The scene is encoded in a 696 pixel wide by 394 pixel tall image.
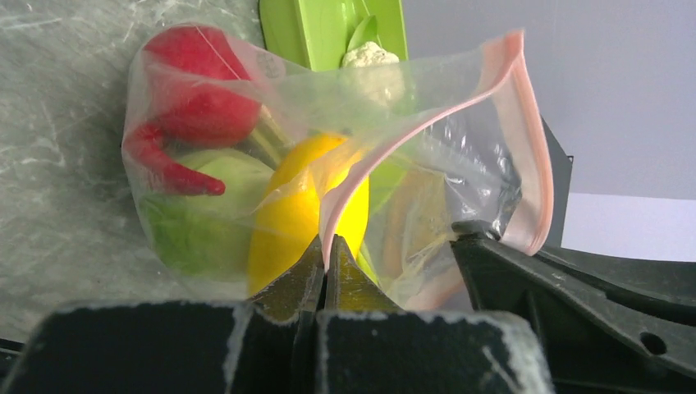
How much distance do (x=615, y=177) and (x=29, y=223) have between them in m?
1.09

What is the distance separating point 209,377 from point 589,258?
0.17m

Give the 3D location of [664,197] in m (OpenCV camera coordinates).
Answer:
(0.784, -0.005, 0.865)

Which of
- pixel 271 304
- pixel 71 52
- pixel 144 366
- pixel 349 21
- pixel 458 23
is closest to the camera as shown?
pixel 144 366

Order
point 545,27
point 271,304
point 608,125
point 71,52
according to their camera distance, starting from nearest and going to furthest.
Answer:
1. point 271,304
2. point 71,52
3. point 545,27
4. point 608,125

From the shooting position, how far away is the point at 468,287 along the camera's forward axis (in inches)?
5.86

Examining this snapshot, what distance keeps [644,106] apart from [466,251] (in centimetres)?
79.8

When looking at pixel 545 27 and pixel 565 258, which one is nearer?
pixel 565 258

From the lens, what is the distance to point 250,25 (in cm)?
40.2

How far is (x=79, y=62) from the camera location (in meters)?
0.26

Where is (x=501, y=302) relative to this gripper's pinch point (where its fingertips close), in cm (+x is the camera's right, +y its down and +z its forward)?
(7.3, 2.7, 0.3)

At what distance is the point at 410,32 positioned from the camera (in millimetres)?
735

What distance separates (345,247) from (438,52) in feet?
2.42

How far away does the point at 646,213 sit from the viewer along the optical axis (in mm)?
860

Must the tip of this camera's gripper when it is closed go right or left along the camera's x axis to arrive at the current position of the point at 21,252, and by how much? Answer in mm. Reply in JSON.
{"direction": "left", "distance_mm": 220}

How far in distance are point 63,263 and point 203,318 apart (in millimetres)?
309

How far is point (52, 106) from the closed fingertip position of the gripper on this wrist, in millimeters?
244

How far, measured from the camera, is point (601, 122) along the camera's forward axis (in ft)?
2.48

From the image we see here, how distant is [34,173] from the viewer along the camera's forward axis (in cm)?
24.6

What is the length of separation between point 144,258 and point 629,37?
792 millimetres

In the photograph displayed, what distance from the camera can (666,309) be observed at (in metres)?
0.14

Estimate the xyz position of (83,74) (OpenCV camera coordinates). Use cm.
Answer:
(-20.0, -9.5, 26.5)

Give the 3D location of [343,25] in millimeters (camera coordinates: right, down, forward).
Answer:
(-6, -277, 563)

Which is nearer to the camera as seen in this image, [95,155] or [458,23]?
[95,155]

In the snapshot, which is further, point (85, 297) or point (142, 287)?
point (142, 287)

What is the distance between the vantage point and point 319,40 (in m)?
0.51

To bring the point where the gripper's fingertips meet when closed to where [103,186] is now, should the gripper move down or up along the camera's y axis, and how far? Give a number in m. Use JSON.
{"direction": "up", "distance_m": 0.028}
